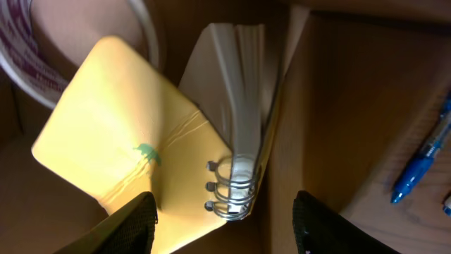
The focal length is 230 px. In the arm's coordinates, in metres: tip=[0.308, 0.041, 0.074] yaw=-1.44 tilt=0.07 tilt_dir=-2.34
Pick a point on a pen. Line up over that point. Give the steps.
Pen: pixel (421, 161)
Spot straight below the gripper: (219, 119)
Error right in the image ≈ 0.167 m
Error up in the image ≈ -0.037 m
Image right, in the arm's axes = (cos(yaw), sin(yaw)) = (cos(-1.44), sin(-1.44)) = (0.130, -0.991)
Image up, in the arm's axes = (-sin(yaw), cos(yaw)) = (0.991, 0.130)
Move = error right × image right + error up × image up = 0.167 × (0.130, -0.991) + (-0.037) × (0.991, 0.130) = (-0.015, -0.170) m
Goal = tip + move = (0.308, 0.041) + (-0.015, -0.170) = (0.293, -0.129) m
Distance to move = √((-0.015)² + (-0.170)²) = 0.171 m
Lined up before moving (within 0.02 m)? 0.171 ≥ 0.02, so no
